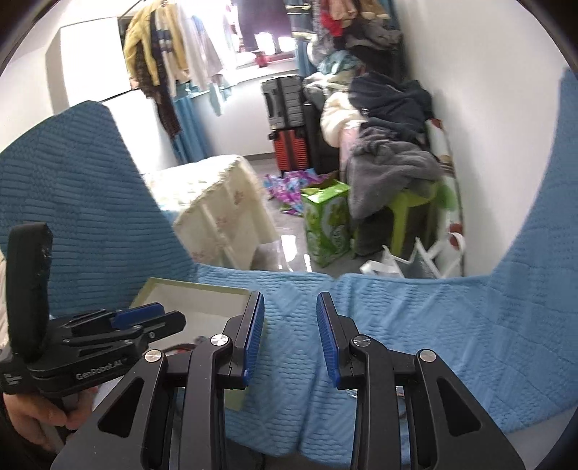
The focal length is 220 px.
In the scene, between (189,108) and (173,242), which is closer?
(173,242)

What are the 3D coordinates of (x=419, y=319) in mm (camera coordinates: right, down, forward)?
(243, 142, 339)

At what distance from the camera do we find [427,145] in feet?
2.34

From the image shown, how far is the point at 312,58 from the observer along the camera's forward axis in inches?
47.59

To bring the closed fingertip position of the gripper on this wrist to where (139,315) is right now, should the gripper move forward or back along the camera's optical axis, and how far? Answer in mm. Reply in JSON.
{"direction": "forward", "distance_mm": 41}

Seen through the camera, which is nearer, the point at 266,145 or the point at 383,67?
the point at 383,67

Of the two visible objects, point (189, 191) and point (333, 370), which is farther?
point (189, 191)

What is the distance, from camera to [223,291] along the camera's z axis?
348 mm

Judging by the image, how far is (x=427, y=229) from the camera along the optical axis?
2.520ft

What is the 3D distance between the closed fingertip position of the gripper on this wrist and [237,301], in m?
0.25

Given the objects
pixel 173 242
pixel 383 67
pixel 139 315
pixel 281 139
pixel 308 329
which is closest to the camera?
pixel 139 315

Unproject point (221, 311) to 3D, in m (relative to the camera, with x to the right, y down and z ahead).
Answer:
(-0.129, 0.137, 0.406)

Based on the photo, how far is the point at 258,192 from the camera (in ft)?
2.95

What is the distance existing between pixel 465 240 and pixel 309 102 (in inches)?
48.55

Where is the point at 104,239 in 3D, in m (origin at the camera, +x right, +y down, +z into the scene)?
(-0.350, -0.003, 0.318)

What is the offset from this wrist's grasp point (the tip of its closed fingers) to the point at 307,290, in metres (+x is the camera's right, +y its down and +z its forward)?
(0.039, 0.061, 0.307)

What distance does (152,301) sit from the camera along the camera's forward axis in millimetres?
394

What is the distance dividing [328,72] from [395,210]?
3.738 ft

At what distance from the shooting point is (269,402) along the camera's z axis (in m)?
0.28

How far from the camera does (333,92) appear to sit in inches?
44.13

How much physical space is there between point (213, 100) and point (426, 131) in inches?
59.25

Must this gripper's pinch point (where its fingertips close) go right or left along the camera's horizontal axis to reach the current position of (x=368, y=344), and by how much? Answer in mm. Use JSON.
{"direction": "right", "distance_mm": 30}

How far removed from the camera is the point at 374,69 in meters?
0.95

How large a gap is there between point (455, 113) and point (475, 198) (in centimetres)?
34.1

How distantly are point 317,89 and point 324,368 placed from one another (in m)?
1.52

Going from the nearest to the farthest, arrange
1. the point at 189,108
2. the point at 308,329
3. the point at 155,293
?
the point at 308,329
the point at 155,293
the point at 189,108

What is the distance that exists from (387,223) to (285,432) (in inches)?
33.42
